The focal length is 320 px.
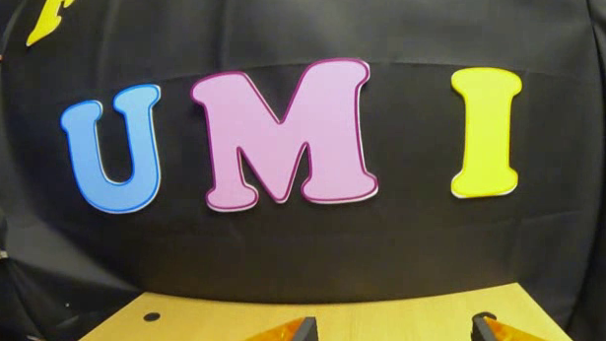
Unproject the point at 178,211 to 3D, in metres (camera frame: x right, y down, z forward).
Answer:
(-0.286, 0.098, 0.671)

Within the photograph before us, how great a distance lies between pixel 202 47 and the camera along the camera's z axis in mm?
598

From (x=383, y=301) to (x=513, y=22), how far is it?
808 millimetres

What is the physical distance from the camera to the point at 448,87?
0.557 metres

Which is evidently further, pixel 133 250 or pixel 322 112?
pixel 133 250

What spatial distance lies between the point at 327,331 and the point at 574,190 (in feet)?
2.329

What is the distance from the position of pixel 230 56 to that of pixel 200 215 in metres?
0.377

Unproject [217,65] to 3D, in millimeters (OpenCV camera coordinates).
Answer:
(-186, -238, 599)

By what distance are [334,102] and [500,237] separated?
19.65 inches

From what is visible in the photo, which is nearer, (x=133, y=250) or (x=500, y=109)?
(x=500, y=109)

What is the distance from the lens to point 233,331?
0.654 m

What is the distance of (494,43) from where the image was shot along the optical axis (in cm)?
52.9

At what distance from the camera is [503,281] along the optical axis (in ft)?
2.028

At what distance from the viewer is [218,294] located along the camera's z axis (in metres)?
0.738

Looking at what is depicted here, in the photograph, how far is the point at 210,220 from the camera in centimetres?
66.7

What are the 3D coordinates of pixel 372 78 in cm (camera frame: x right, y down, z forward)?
(12.6, -20.2, 57.2)

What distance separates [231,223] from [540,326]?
704 mm

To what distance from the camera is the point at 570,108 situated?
0.527 m

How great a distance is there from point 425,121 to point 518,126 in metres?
0.219

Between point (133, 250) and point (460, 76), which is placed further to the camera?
point (133, 250)

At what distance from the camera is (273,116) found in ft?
1.975
